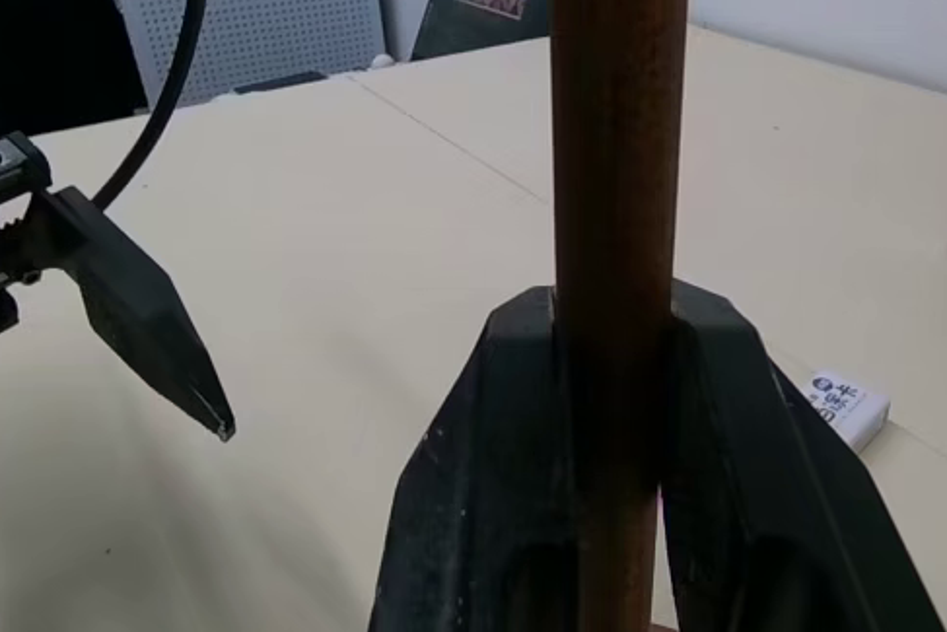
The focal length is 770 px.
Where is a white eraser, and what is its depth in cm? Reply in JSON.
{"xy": [856, 413], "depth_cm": 28.2}
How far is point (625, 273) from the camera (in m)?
0.07
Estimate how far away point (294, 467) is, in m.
0.29
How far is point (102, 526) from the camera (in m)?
0.27
